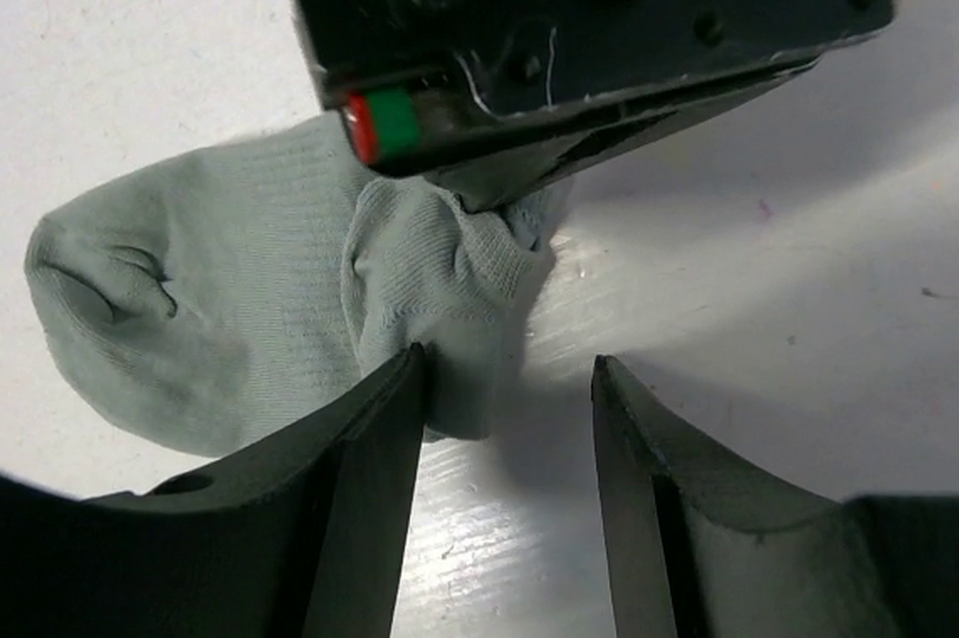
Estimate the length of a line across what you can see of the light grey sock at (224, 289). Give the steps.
Real size ~ 12.7 cm
Opposite edges: (33, 303), (547, 267)
Apparent size = sqrt((547 - 33)**2 + (303 - 267)**2) = 515 px
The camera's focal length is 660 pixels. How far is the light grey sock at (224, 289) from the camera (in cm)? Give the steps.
Depth = focal length * real size / apparent size = 660 * 12.7 / 515 = 16.3 cm
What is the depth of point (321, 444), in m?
0.09
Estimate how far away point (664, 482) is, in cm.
7.8
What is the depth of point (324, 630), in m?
0.08
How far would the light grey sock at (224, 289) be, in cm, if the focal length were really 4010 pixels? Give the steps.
Depth = focal length * real size / apparent size = 4010 * 12.7 / 515 = 98.9 cm
